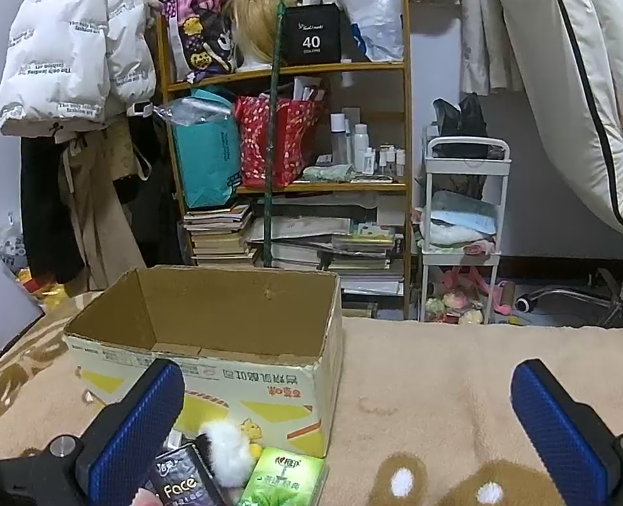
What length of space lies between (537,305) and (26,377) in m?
1.332

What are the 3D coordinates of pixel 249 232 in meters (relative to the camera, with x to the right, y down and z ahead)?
(-0.188, -0.062, 1.159)

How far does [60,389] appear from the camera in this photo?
15.34 inches

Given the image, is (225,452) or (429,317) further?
(429,317)

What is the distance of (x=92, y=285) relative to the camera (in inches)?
44.86

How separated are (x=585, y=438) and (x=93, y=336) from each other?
1.336 ft

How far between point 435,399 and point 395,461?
0.087 meters

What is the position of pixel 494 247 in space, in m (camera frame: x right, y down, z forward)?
(0.439, -0.013, 0.862)

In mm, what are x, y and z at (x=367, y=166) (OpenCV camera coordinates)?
(158, -249, 1087)

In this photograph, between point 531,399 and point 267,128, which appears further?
point 267,128

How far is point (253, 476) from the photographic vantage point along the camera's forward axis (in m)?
0.271

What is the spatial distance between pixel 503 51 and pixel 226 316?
3.322 feet

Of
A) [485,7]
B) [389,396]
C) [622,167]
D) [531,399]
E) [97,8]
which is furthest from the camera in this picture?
[485,7]

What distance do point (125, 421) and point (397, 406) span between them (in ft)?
1.080

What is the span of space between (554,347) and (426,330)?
0.167 meters

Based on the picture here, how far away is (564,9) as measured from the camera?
461 mm

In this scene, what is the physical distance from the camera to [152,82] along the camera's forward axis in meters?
0.946

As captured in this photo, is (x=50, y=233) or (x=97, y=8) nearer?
(x=97, y=8)

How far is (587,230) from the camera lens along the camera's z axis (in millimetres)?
1175

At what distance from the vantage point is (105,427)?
7.4cm

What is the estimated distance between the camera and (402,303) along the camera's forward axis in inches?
45.47

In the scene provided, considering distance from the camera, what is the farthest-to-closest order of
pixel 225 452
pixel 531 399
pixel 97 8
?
pixel 97 8
pixel 225 452
pixel 531 399

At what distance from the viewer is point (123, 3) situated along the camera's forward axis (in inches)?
31.82
